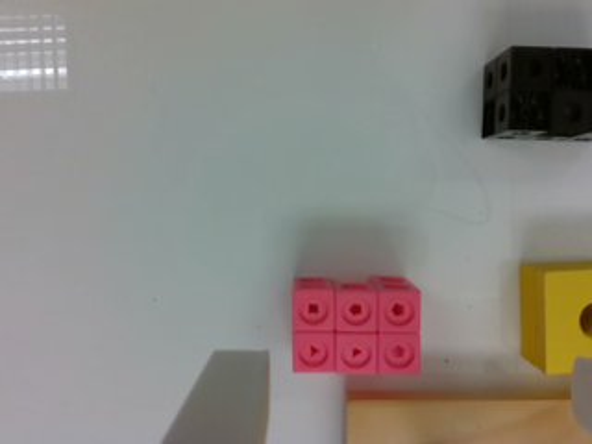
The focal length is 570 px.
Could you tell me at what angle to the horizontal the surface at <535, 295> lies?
89°.
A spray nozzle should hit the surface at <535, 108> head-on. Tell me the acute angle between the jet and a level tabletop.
88°.
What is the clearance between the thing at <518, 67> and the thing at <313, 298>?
12.0 cm.
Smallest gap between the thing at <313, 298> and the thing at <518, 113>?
10.3 cm.
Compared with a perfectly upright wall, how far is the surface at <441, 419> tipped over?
89°.
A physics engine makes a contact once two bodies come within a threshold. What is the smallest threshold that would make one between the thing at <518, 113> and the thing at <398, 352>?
9.9 cm.
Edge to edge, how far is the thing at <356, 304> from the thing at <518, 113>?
9.2 cm.
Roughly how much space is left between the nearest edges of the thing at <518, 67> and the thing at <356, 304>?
11.0 cm.
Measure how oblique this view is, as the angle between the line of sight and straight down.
2°.
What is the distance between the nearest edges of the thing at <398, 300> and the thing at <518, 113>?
8.0 cm.
